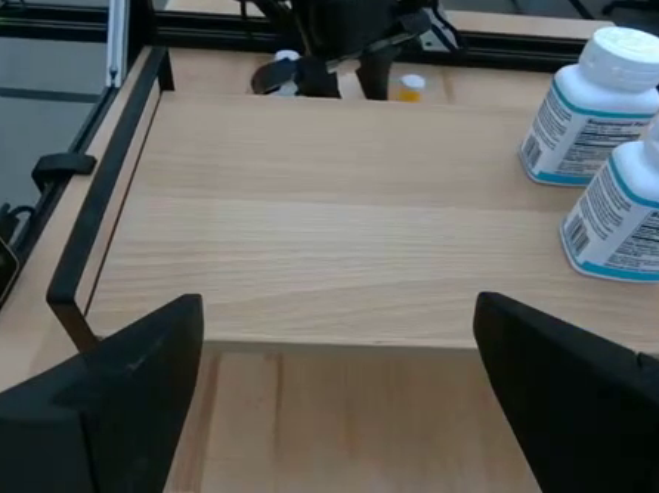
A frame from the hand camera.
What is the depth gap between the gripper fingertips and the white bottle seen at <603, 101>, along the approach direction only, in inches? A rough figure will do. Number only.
6
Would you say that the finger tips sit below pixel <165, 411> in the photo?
no
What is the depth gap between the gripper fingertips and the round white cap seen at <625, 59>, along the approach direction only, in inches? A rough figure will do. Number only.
6
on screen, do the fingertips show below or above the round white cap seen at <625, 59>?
below
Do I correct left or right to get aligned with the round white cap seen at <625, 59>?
right
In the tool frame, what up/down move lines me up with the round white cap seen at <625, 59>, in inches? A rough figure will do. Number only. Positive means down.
-2
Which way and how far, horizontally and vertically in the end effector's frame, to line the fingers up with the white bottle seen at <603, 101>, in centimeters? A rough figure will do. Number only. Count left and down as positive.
(-15, -3)
